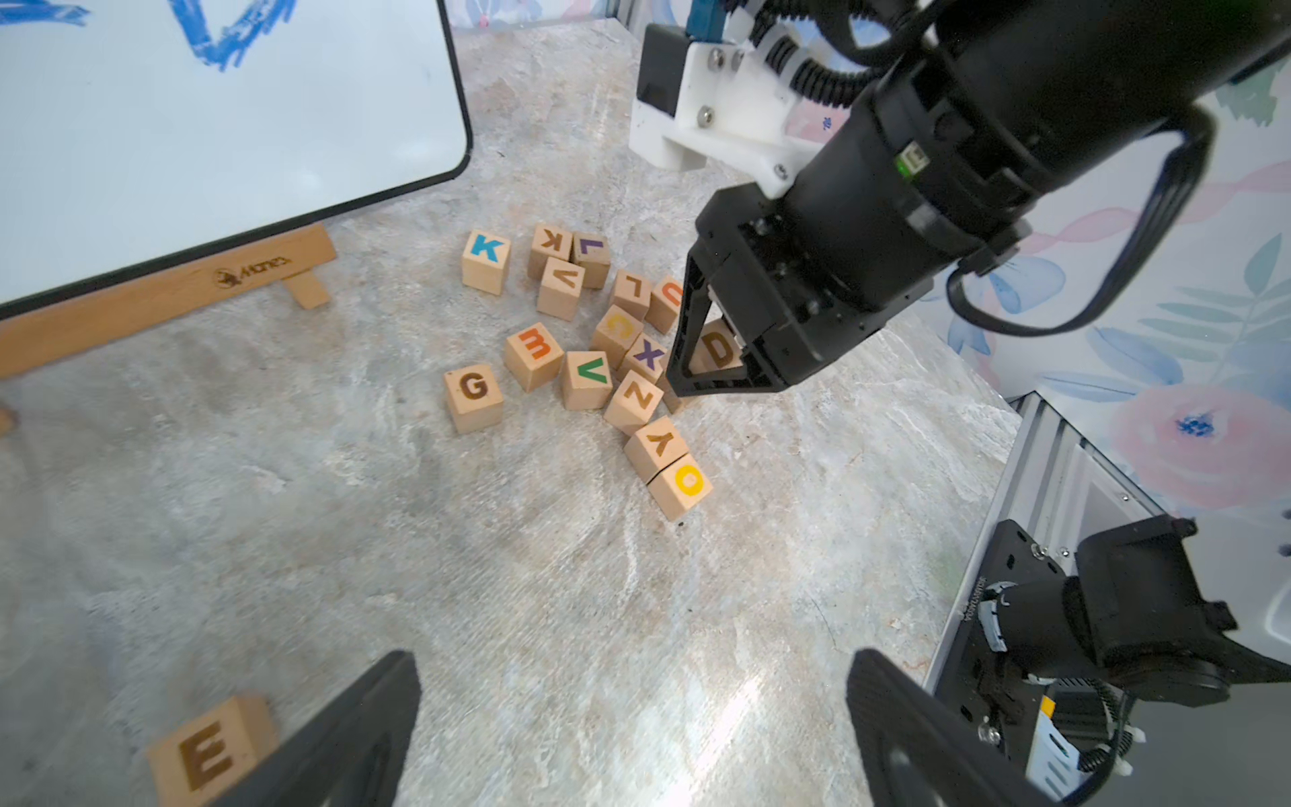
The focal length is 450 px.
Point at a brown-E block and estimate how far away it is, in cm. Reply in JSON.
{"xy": [473, 391], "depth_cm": 29.0}
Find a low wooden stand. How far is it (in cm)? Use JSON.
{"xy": [253, 264], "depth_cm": 25.0}
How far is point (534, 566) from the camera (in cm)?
28.2
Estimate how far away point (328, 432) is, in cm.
27.7
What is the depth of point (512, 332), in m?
0.350
